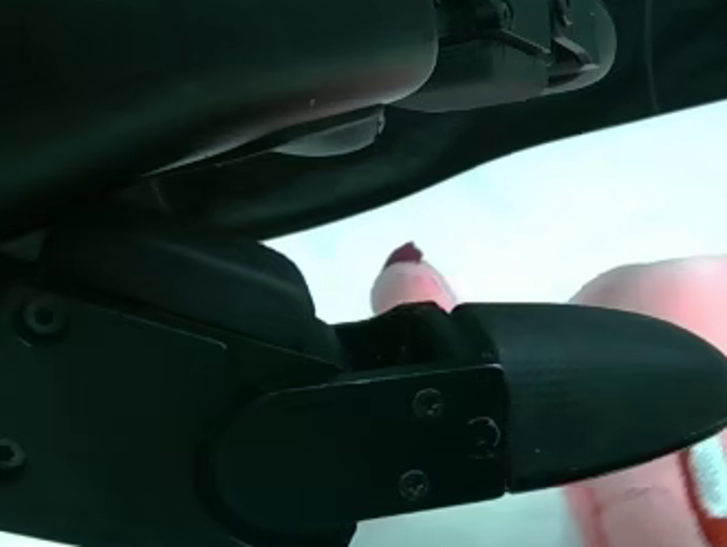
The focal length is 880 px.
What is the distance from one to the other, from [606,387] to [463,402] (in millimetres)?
17

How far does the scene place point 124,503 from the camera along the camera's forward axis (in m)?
0.085

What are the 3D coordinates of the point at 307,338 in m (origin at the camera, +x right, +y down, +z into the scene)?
(-0.006, 0.007, 0.090)

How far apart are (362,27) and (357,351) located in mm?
36

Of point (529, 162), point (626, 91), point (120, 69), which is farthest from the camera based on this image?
point (626, 91)

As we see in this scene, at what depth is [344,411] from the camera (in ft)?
0.287

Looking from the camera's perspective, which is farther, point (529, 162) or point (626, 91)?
point (626, 91)

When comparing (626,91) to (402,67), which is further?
(626,91)

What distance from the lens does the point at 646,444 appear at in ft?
0.313

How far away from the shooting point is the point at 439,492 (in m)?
0.092

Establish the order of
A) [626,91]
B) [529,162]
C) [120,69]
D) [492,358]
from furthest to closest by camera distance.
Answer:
[626,91]
[529,162]
[492,358]
[120,69]

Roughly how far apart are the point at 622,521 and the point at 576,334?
8.7 centimetres

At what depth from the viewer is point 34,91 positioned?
0.206ft

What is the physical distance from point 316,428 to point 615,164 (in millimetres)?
445

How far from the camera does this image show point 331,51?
79 millimetres

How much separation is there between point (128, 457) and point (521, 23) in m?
0.082

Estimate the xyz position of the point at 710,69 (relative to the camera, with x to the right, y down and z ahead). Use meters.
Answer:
(0.327, -0.193, 0.802)

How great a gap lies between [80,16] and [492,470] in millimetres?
59

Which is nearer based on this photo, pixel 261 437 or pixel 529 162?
pixel 261 437

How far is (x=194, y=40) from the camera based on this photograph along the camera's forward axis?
6.9 cm

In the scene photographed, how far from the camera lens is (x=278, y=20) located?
0.074 meters

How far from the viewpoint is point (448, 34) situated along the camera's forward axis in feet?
0.393

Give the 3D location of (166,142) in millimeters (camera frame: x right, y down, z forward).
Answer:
(-16, -10, 72)
